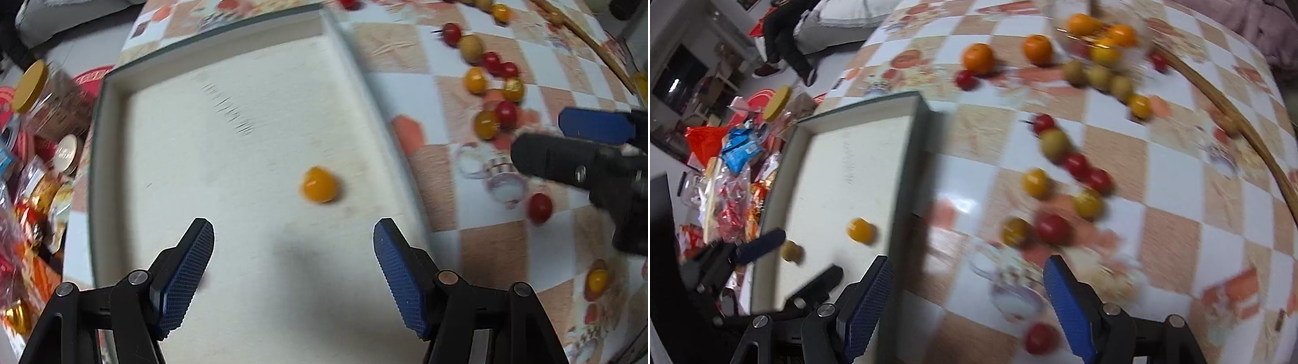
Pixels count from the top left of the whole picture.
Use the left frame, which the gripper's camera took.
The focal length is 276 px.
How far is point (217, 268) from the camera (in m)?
0.162
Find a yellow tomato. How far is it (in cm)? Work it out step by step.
Location: (320, 186)
Endpoints: (316, 203), (328, 169)
Apparent size = sqrt((328 - 316)**2 + (203 - 169)**2) = 36 px
Actual size ~ 2.1 cm
Distance = focal length * actual size / apparent size = 276 * 2.1 / 36 = 16.1 cm
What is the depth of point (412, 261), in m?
0.081
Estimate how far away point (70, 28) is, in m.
1.261
